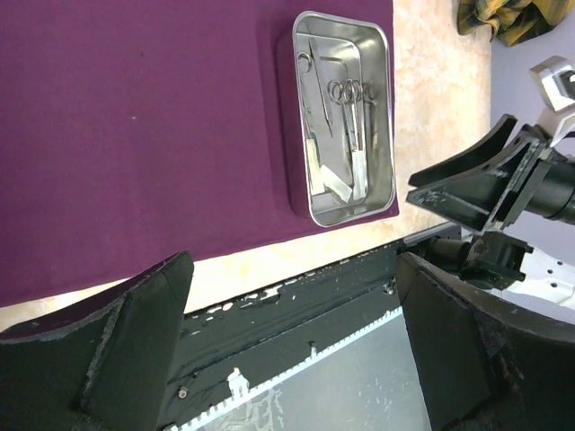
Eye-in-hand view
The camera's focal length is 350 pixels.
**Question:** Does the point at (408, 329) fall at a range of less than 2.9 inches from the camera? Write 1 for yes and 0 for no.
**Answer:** 0

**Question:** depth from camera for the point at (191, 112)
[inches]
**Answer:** 13.8 inches.

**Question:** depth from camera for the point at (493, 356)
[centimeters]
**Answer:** 7.6 centimeters.

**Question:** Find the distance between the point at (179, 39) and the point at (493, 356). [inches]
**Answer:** 14.3 inches.

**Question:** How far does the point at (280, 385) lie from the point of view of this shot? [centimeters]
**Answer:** 45.1 centimeters.

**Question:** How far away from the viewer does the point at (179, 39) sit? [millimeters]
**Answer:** 336 millimeters.

